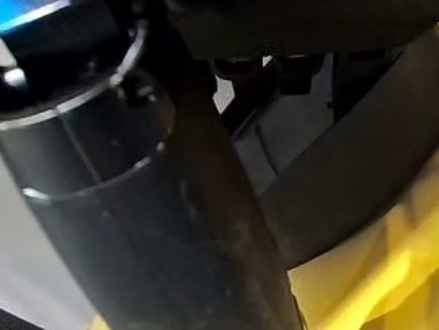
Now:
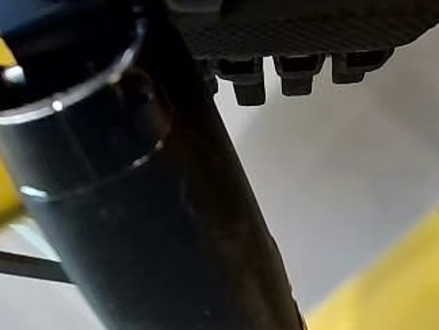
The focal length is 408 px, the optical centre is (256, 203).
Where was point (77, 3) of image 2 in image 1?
on the gripper
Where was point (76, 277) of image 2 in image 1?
on the gripper
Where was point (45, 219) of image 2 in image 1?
on the gripper
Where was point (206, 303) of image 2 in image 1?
on the gripper
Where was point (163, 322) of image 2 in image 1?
on the gripper
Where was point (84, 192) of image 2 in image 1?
on the gripper
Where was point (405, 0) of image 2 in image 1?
on the gripper
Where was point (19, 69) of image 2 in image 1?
on the gripper
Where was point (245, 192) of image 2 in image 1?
on the gripper
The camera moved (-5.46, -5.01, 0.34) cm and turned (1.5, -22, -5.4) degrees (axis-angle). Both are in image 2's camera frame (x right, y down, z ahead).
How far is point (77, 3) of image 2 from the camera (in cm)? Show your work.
Same point in image 1: it moves with the camera, so can't triangulate
Depth ≈ 5.8 cm
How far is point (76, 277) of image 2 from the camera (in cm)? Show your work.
Same point in image 1: it moves with the camera, so can't triangulate
Depth ≈ 7.4 cm
